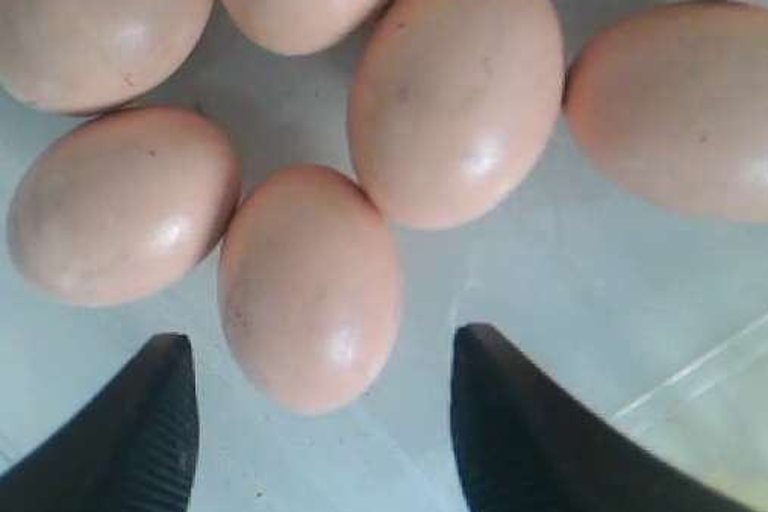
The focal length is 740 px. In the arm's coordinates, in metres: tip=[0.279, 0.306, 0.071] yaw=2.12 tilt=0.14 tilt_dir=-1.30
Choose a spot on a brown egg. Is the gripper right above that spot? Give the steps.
Brown egg: pixel (309, 280)
Going straight down, the gripper lands at: (344, 275)
Error right in the image ≈ -0.007 m
Error up in the image ≈ -0.002 m
Image right, in the arm's axes = (cos(yaw), sin(yaw)) = (cos(2.12), sin(2.12)) = (-0.522, 0.853)
Image up, in the arm's axes = (-sin(yaw), cos(yaw)) = (-0.853, -0.522)
Move = error right × image right + error up × image up = -0.007 × (-0.522, 0.853) + (-0.002) × (-0.853, -0.522) = (0.005, -0.005) m
Goal = tip + move = (0.279, 0.306) + (0.005, -0.005) = (0.284, 0.301) m
Distance to move = √(0.005² + (-0.005)²) = 0.007 m
Lined up (within 0.02 m)? 0.007 < 0.02, so yes
